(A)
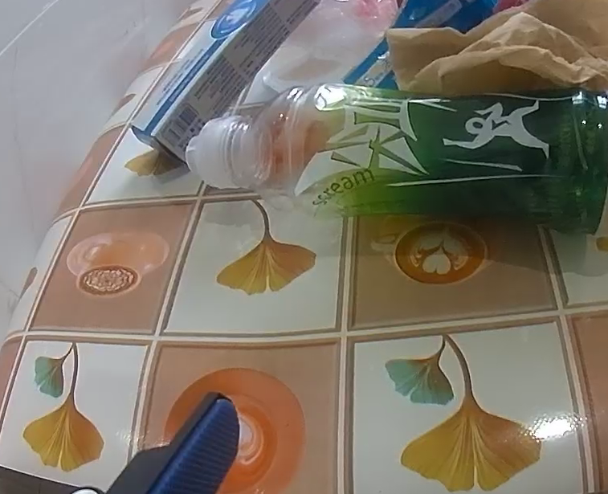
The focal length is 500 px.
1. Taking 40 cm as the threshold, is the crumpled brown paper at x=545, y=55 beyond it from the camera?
No.
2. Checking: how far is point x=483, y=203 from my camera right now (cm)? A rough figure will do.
It's about 21 cm away.
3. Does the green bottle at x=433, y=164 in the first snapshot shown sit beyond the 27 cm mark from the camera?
No.
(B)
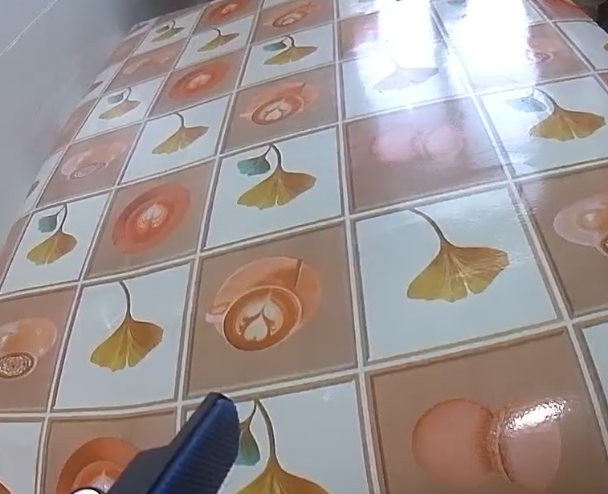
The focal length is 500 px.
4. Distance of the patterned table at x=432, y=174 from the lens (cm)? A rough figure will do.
The camera is 29 cm from the patterned table at x=432, y=174.
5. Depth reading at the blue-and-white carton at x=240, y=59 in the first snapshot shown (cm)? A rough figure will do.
I'd estimate 33 cm.
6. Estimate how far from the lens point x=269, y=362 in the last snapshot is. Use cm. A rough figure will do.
Depth: 24 cm.
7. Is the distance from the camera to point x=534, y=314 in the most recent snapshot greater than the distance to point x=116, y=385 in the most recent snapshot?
No.
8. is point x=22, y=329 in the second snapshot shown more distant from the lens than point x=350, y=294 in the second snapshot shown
Yes.
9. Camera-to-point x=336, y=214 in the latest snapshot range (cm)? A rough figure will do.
Its depth is about 29 cm.
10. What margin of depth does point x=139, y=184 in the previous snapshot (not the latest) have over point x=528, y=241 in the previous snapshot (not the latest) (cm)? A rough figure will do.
Approximately 11 cm.
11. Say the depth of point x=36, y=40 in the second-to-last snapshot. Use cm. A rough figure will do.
I'd estimate 36 cm.
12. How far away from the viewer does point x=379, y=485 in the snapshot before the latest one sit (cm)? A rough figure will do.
The camera is 18 cm from point x=379, y=485 in the snapshot before the latest one.
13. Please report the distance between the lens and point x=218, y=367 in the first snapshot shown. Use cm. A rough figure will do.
Depth: 23 cm.
